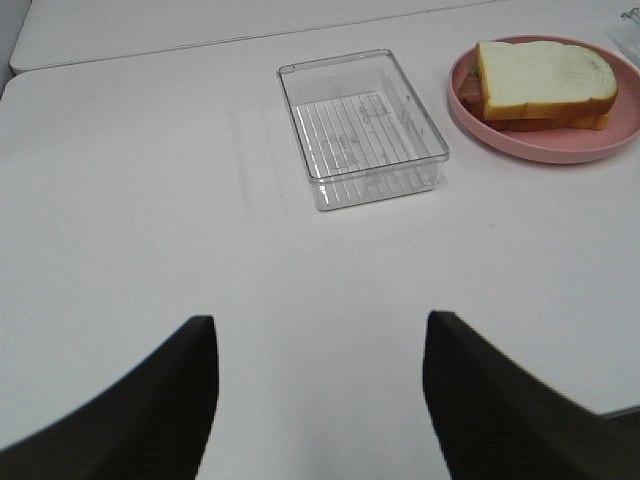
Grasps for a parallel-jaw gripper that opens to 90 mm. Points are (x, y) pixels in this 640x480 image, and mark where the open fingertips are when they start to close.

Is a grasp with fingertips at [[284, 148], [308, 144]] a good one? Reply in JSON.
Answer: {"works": true}

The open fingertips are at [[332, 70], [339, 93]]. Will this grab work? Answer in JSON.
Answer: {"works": true}

